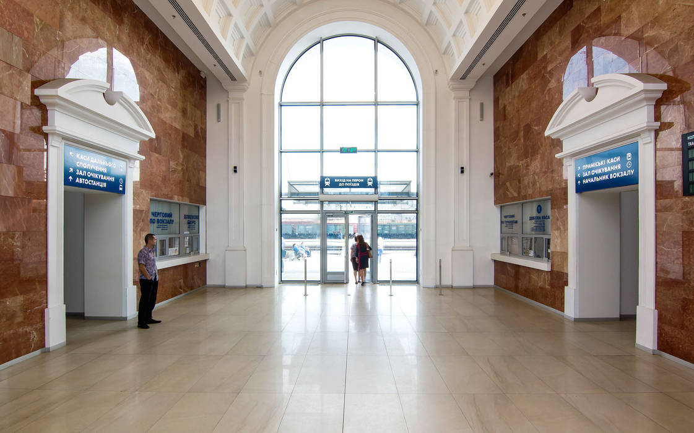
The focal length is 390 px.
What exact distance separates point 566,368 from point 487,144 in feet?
25.9

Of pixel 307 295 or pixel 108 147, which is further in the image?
pixel 307 295

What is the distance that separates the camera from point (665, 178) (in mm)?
5188

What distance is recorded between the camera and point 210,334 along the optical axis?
6.32m

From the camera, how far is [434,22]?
37.5ft

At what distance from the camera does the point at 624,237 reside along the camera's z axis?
7.60 metres

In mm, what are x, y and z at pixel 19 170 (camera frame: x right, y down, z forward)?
(-4257, -599, 5008)

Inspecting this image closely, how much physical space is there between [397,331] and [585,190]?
423 centimetres

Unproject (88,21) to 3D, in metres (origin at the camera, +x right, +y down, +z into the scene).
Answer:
(-4.28, -3.23, 6.39)

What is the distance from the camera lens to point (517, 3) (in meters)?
7.39

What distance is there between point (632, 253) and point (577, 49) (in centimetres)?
408

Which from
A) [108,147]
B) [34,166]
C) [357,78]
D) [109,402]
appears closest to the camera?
[109,402]

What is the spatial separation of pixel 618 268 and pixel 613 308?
0.77 m

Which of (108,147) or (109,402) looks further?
(108,147)

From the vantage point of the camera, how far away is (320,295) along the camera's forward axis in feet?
33.2

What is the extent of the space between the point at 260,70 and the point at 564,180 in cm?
874

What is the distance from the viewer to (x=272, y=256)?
11414mm

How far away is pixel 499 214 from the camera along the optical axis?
1120 cm

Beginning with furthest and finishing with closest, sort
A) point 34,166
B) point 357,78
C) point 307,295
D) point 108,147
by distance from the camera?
point 357,78
point 307,295
point 108,147
point 34,166

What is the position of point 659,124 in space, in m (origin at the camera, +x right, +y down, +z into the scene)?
(4.27, -1.26, 5.27)

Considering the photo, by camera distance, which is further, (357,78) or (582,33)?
(357,78)

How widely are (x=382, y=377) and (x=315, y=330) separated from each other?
2317 mm

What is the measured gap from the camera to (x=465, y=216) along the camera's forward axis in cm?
1131
